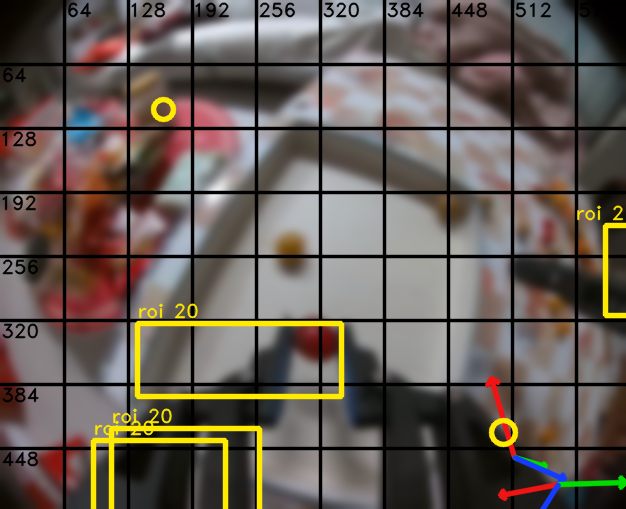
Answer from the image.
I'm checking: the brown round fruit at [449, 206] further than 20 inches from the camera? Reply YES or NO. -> NO.
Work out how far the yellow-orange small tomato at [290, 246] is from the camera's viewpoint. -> Roughly 6.9 inches.
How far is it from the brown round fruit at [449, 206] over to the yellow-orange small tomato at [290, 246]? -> Roughly 6.4 inches.
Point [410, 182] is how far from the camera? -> Roughly 9.1 inches.
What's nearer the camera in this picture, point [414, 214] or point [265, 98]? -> Point [414, 214].
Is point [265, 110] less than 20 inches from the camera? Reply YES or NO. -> NO.
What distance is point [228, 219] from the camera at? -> Roughly 7.1 inches.
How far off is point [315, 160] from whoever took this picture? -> Roughly 9.4 inches.
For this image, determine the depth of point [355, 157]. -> Roughly 9.2 inches.
